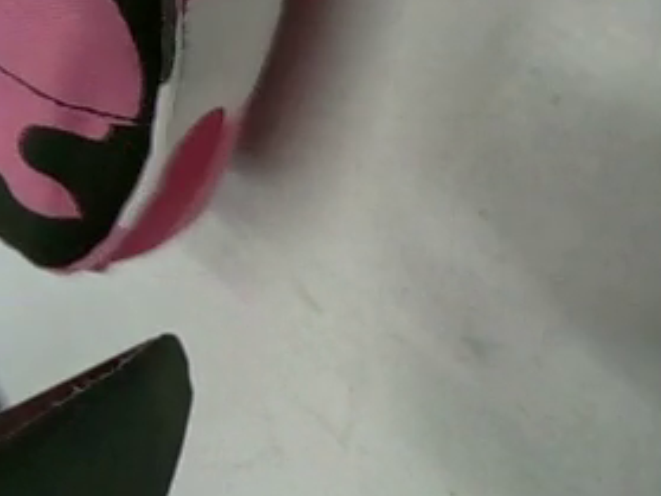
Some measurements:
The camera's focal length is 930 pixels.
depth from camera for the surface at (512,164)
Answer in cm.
Close to 17.1 centimeters.
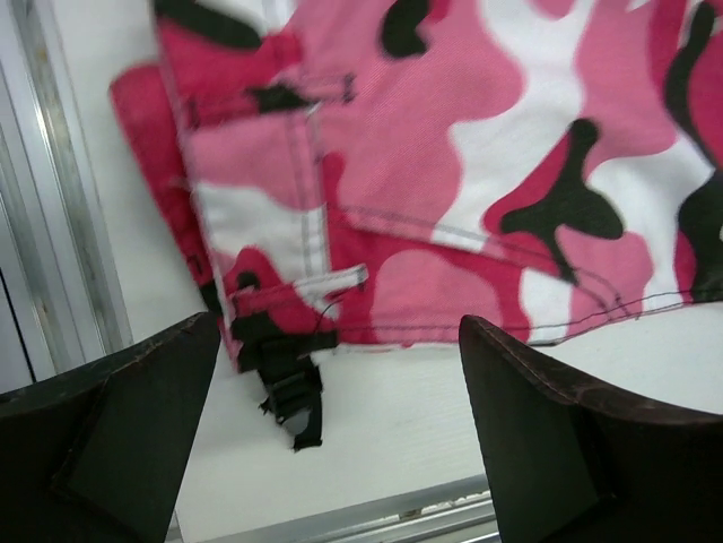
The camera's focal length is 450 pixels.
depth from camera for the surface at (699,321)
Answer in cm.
Close to 27.9 centimeters.
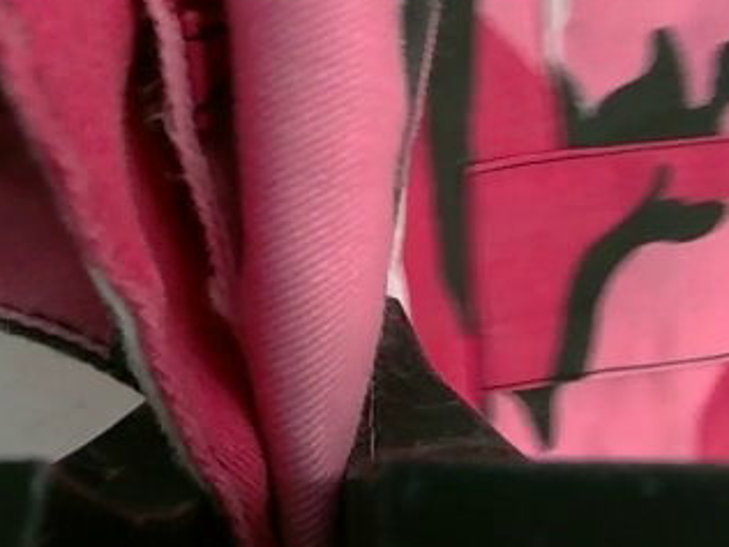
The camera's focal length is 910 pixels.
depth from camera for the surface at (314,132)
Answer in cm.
Close to 7.2 centimeters.
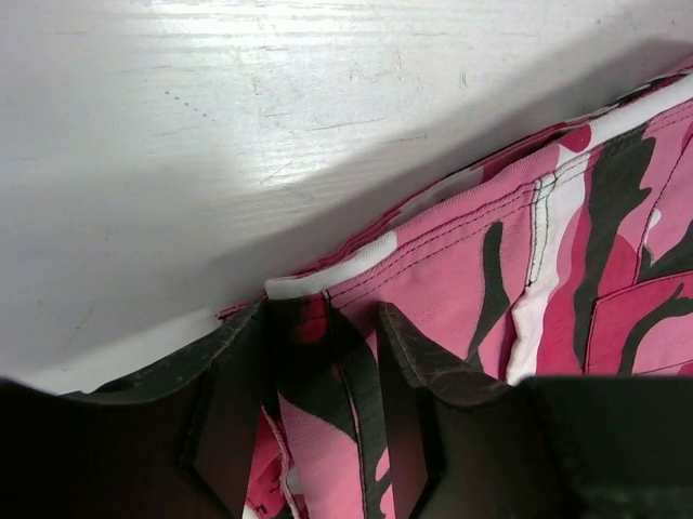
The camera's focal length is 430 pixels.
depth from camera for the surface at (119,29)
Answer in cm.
Close to 11.1 centimeters.
